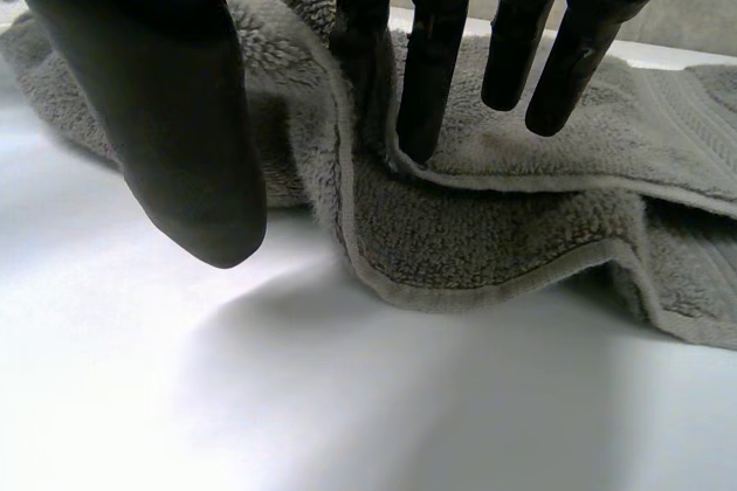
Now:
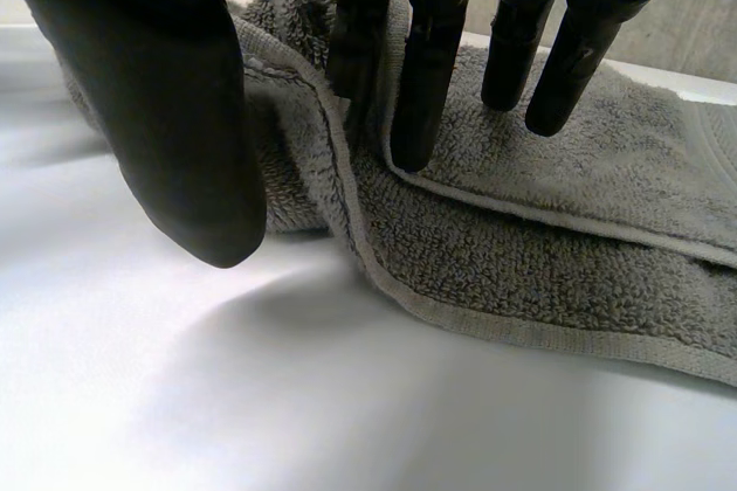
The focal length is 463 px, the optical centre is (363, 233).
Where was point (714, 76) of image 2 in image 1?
[668, 44]
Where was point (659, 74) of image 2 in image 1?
[615, 44]
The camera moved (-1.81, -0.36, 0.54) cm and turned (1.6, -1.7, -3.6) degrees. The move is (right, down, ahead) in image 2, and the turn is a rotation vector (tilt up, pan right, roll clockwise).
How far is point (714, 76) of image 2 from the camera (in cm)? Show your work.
Match in image 1: (668, 44)
Lens distortion: small
Corrected for the turn = (668, 44) rotated by (-1.6, 1.7, 3.6) degrees = (696, 75)
Shift in x = 696 - 714 = -18 px
Pixels from centre = 696 - 363 = 333 px
Depth = (focal length · move right - pixels from centre · move ahead) / shift = (463 · (-1.81) - 333 · 0.54) / (-18) = (-838.03 - 179.82) / (-18) = -1017.85 / (-18) = 56.5 cm
